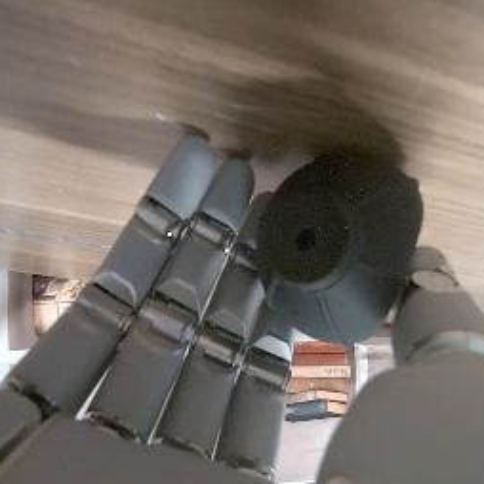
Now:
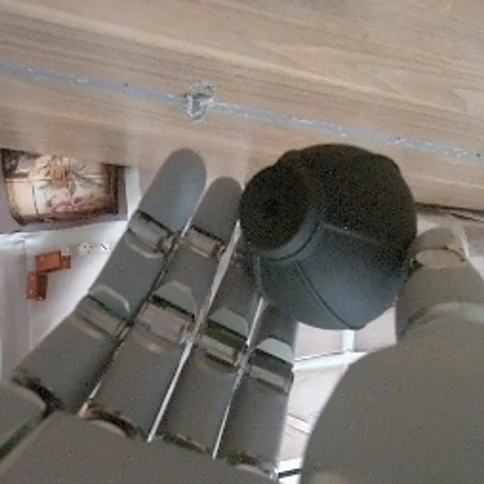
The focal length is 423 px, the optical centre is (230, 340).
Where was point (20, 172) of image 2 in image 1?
[47, 295]
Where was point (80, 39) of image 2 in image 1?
[105, 227]
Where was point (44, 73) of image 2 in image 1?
[73, 241]
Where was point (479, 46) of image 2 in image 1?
[461, 252]
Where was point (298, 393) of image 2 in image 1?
out of view
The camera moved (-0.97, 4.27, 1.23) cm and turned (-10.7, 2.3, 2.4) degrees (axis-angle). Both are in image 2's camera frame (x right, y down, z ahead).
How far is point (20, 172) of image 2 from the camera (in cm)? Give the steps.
Match in image 1: (47, 295)
Lens distortion: small, but non-square pixels can throw off triangulation
Depth ≈ 51.8 cm
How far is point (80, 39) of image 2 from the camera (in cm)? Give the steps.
Match in image 1: (105, 227)
Lens distortion: small, but non-square pixels can throw off triangulation
Depth ≈ 23.0 cm
